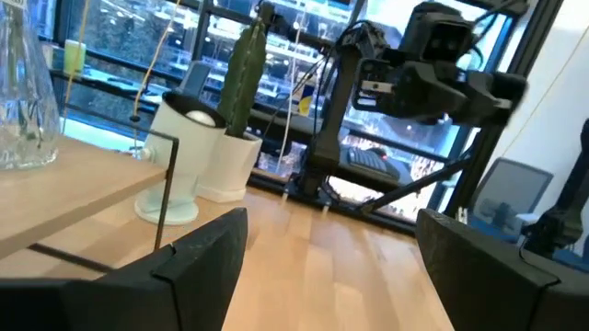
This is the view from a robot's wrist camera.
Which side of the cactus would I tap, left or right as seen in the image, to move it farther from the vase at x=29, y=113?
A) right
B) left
B)
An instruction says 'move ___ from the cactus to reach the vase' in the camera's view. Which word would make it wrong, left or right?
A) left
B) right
B)
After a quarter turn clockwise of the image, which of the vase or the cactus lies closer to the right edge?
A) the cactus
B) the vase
A)
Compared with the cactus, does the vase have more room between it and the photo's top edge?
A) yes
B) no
A)
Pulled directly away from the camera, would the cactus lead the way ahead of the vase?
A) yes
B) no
A)
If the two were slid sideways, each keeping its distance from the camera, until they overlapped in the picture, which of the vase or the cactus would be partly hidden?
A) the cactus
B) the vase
A)
